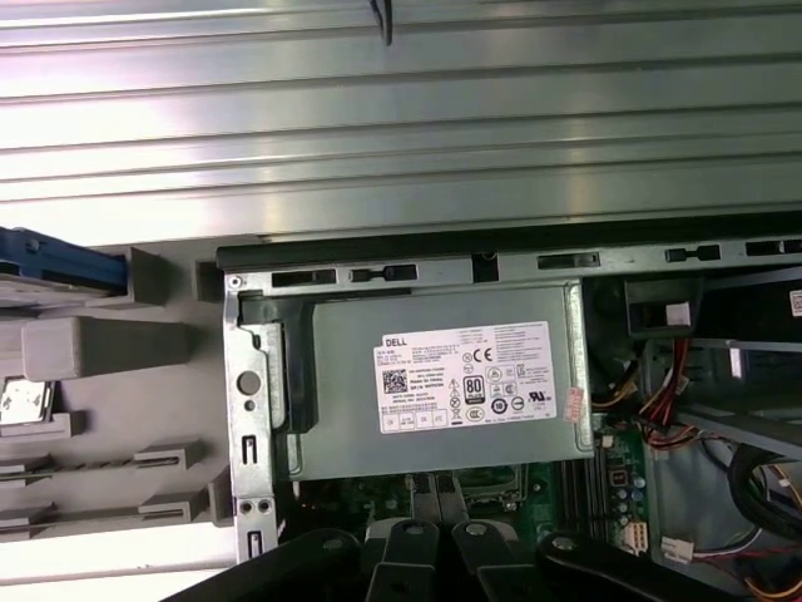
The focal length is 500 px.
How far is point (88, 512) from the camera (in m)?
0.36
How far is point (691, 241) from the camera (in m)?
0.21
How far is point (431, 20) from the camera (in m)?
0.39
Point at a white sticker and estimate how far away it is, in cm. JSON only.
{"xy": [483, 375], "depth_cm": 21.6}
